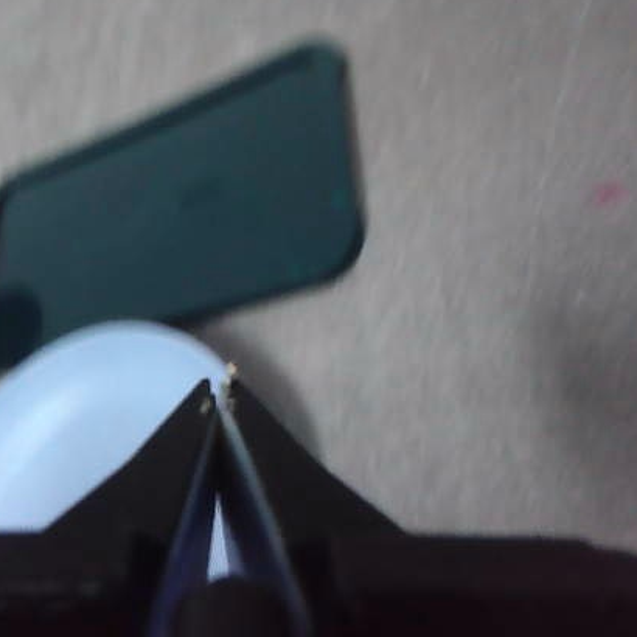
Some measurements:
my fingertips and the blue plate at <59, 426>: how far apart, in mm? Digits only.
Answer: 240
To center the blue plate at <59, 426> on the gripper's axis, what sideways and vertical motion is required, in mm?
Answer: 79 to the left, 128 down
